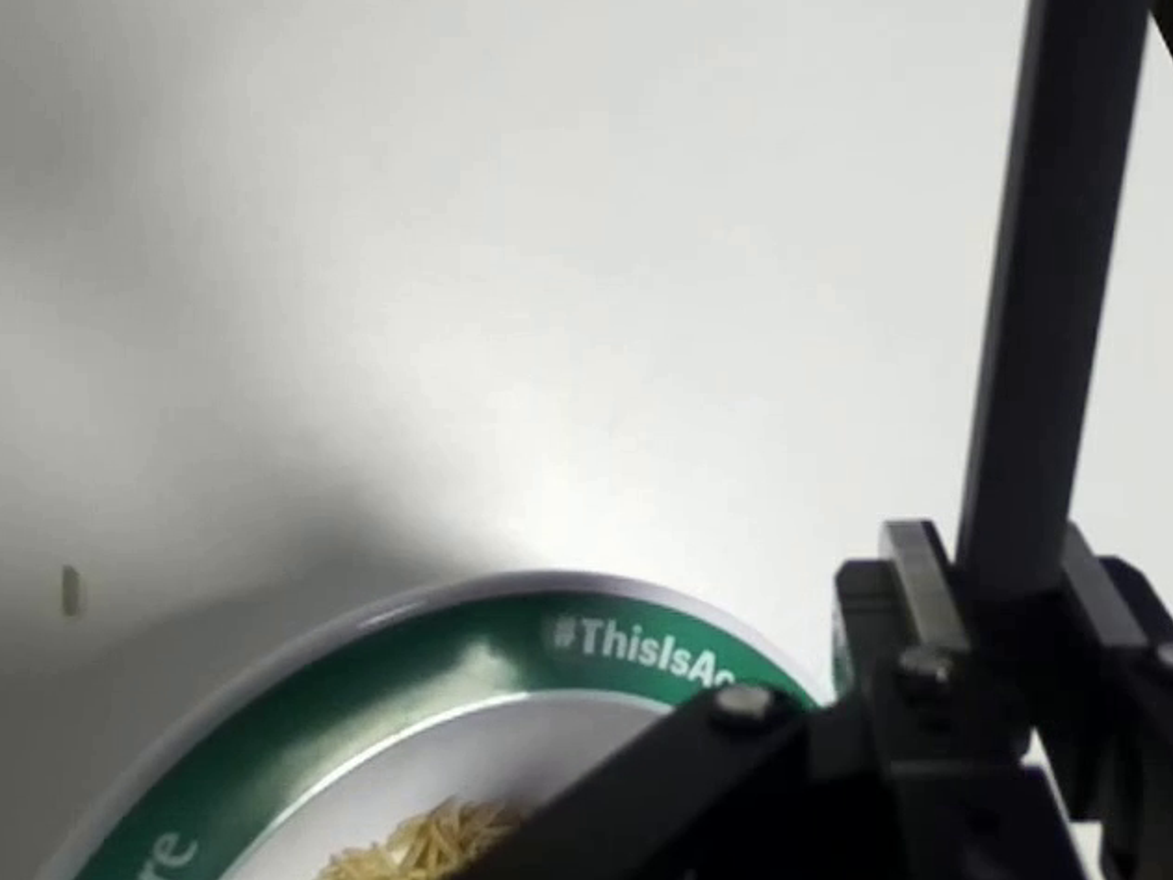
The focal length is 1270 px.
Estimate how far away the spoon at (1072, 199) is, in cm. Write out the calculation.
True size: about 1.2 cm
Opposite edges: (1005, 191), (1119, 206)
Size in the image = sqrt((1119 - 1005)^2 + (206 - 191)^2) = 115 px
Distance = focal length * true size / size in the image = 1270 * 1.2 / 115 = 13.3 cm
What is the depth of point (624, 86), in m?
0.269
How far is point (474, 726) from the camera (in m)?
0.197
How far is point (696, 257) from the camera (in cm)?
27.9
